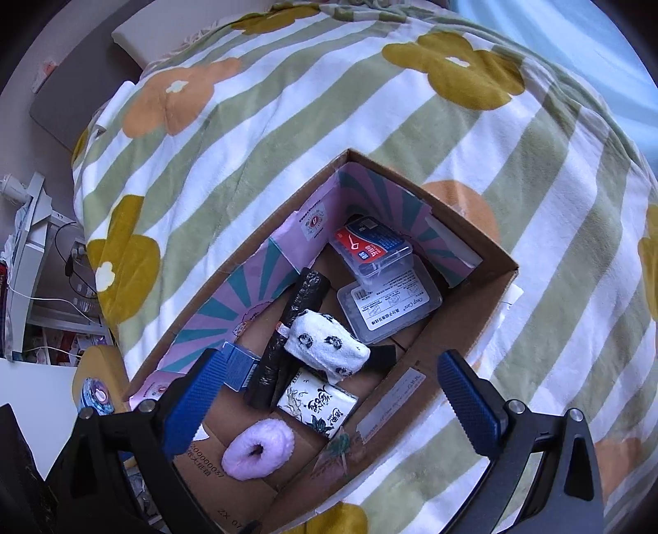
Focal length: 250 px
In camera coordinates, point [154, 368] has a depth of 165 millimeters.
Between point [441, 417] and point [415, 125], the one lying at greater depth is point [415, 125].
Point [289, 238] and point [154, 368] sit about 161 millimeters from each other.
Along the optical axis, point [384, 218] is offset behind point [309, 217] by 35 millimeters.
